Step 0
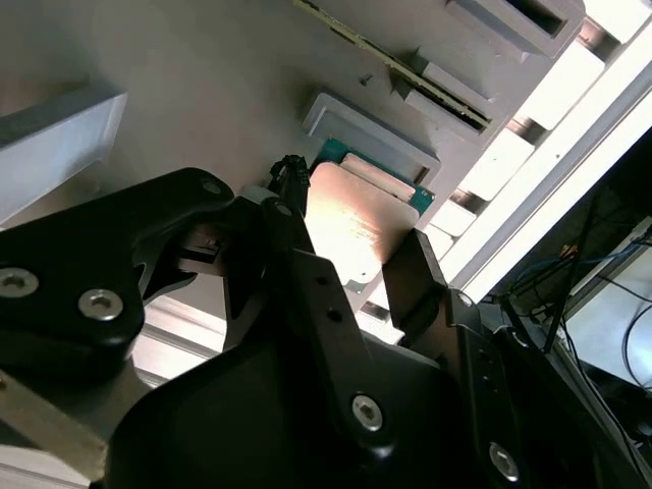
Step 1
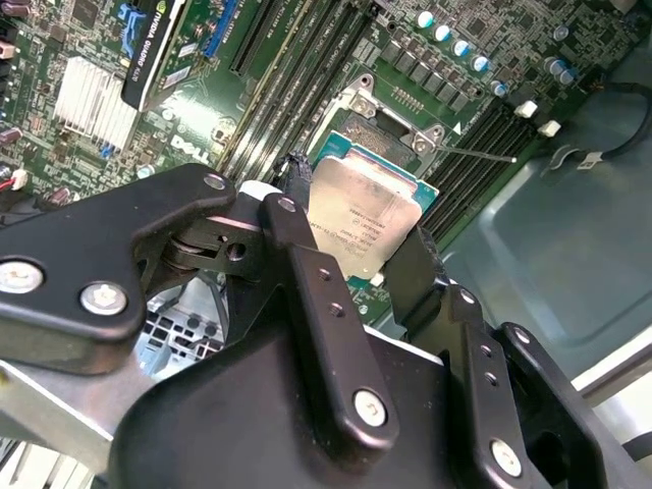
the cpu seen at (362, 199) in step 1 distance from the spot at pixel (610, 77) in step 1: 19.7 centimetres
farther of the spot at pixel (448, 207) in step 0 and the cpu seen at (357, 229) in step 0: the spot at pixel (448, 207) in step 0
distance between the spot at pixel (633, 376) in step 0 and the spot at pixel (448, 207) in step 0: 150.6 centimetres
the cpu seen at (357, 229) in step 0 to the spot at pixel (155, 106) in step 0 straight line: 9.7 centimetres
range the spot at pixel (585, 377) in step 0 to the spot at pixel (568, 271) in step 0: 27.2 centimetres
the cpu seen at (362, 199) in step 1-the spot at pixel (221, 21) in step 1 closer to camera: the cpu seen at (362, 199) in step 1
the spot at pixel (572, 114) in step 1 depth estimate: 25.0 centimetres
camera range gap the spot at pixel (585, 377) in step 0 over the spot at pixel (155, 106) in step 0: 84.6 centimetres
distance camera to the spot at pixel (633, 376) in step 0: 128.6 centimetres
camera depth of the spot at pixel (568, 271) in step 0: 107.9 centimetres
